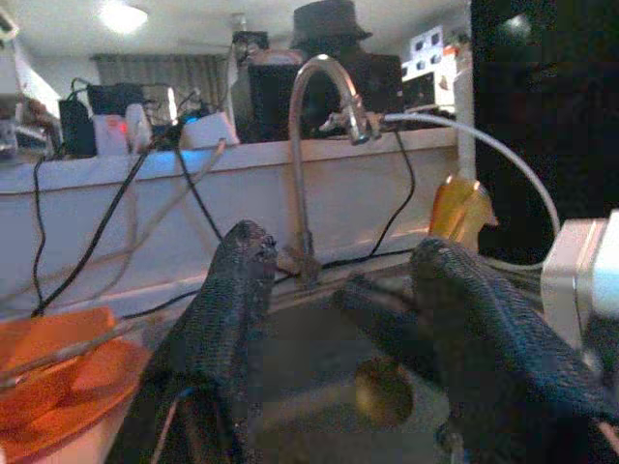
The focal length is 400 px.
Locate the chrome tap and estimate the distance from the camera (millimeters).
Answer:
[295,145], 572 millimeters

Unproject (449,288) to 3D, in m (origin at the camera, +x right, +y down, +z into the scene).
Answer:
(0.029, 0.012, 0.082)

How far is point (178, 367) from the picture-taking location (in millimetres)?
61

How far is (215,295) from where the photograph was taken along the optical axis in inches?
2.86

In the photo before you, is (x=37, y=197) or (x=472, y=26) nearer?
(x=37, y=197)

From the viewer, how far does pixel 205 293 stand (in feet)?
0.241

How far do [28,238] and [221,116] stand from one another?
288mm

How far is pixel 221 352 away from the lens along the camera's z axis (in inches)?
2.44

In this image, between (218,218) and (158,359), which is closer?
(158,359)

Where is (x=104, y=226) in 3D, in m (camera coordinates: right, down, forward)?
(-0.262, -0.009, 0.486)

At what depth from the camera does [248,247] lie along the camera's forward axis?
0.093 meters

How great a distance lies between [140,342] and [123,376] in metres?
0.088

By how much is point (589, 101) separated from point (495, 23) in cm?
19.2

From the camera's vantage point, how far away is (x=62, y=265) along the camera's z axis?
497mm

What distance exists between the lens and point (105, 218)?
48.5 centimetres

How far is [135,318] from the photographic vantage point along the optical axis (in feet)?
1.763

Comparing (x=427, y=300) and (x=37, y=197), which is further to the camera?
(x=37, y=197)

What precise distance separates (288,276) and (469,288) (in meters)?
0.568
